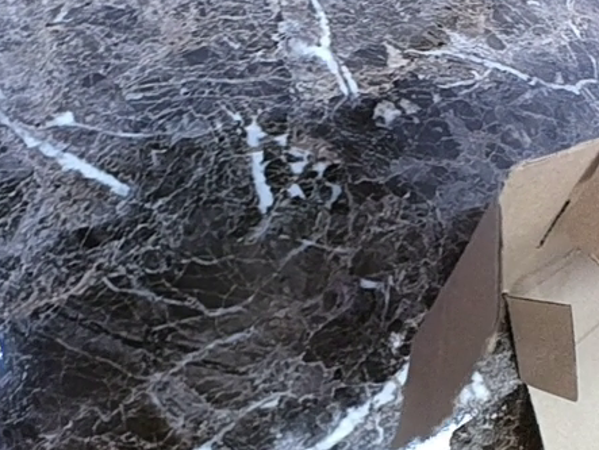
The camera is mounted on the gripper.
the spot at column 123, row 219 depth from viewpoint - 16.5cm
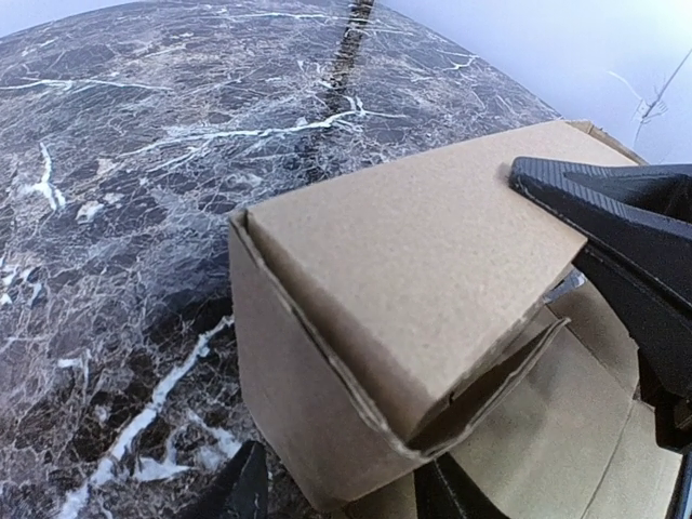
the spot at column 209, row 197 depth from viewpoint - 18.8cm
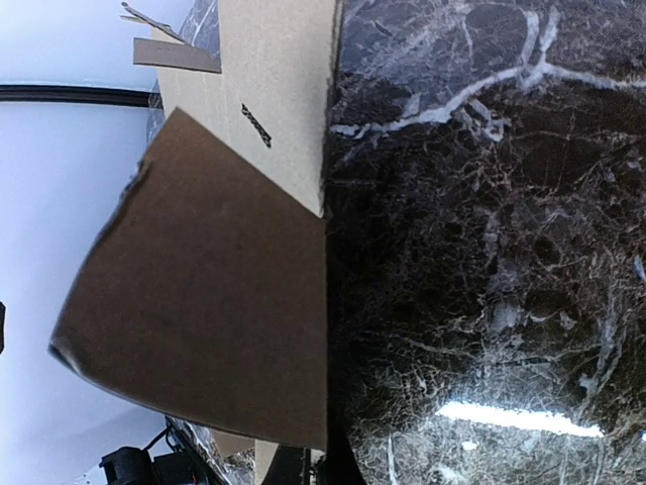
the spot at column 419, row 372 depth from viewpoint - 14.3cm
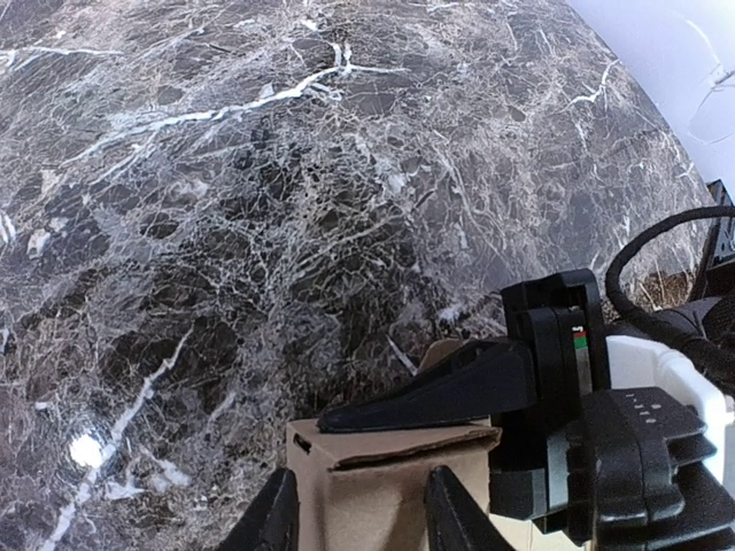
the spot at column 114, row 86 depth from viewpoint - 18.9cm
